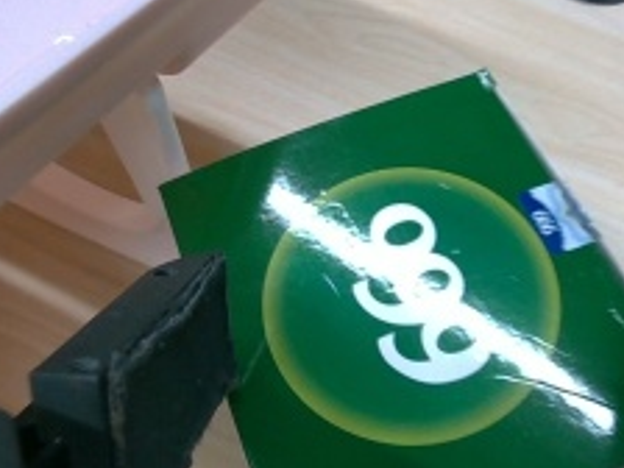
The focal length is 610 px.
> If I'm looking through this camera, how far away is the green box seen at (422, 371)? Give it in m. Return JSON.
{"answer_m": 0.098}
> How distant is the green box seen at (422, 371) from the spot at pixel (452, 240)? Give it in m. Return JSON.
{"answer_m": 0.027}
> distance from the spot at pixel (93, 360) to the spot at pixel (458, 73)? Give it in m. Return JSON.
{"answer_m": 0.198}
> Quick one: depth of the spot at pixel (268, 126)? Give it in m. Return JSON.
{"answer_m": 0.229}
